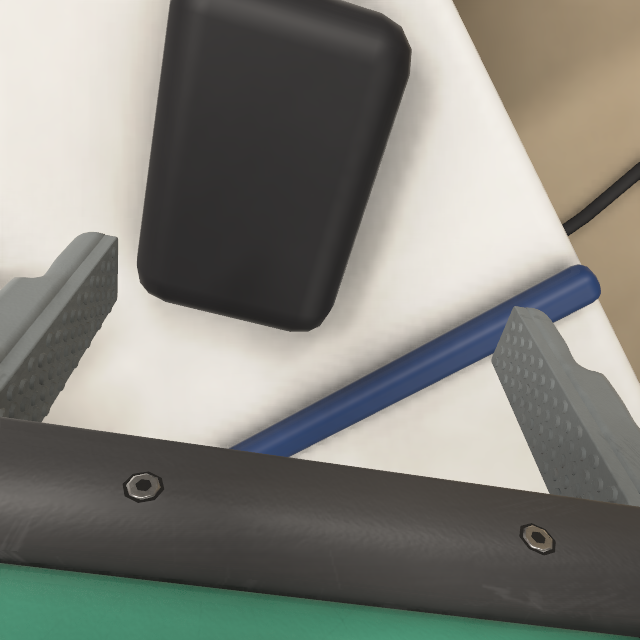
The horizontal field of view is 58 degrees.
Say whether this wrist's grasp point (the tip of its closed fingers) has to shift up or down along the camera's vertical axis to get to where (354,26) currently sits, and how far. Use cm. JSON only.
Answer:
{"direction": "up", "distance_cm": 8.4}

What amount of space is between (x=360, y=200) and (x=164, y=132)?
7.0 cm

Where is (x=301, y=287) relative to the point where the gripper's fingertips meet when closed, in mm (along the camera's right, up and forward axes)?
(-6, 7, 50)

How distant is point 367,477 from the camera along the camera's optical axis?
0.078 m

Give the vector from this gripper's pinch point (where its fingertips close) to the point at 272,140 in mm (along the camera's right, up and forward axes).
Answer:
(-14, 53, 23)

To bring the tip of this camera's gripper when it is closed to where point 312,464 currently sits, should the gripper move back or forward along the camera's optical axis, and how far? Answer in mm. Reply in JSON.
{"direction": "back", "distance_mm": 87}

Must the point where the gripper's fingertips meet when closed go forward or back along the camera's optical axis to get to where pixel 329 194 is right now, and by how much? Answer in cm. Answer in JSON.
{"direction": "forward", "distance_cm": 3.2}

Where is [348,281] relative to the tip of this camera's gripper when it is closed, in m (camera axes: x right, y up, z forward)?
(0.013, 0.011, 0.082)

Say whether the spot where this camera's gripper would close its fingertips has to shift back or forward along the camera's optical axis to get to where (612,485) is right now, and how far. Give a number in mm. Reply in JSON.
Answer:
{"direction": "back", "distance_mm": 56}

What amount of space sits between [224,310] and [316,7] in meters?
0.109

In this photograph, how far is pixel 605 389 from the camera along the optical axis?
0.439ft

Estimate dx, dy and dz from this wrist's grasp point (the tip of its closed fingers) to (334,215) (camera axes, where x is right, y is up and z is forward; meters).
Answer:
(0.006, 0.031, 0.037)

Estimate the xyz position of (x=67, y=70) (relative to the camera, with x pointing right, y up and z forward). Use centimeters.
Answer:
(-9.0, 8.9, 20.6)

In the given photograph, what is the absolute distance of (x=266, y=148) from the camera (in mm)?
189

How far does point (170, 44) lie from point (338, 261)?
9.0 centimetres

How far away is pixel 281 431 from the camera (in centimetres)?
27.3

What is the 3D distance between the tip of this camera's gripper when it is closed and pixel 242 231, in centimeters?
5.4

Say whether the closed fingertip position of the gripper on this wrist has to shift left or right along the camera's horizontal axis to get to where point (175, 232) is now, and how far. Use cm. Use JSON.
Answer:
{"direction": "left", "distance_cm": 5.0}

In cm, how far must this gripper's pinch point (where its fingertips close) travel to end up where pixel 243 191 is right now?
5.6

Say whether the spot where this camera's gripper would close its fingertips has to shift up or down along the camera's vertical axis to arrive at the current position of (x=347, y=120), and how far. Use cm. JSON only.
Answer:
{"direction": "up", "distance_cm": 5.9}
